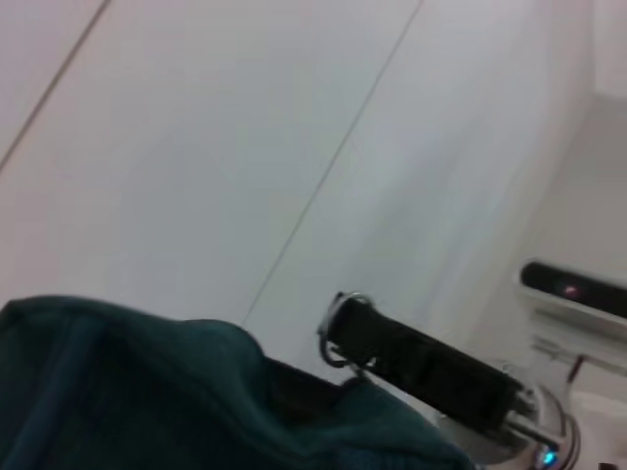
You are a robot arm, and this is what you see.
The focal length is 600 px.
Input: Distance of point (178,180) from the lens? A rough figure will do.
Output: 559mm
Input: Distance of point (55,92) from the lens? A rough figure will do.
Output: 432mm
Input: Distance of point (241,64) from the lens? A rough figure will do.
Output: 571mm
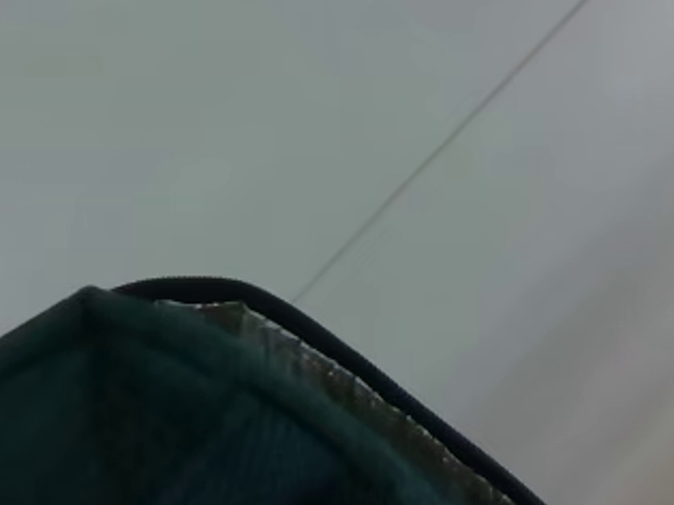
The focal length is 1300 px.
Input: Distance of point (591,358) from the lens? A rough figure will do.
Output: 1069mm
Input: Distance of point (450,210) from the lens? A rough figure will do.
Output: 749mm
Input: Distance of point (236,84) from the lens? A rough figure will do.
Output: 546mm
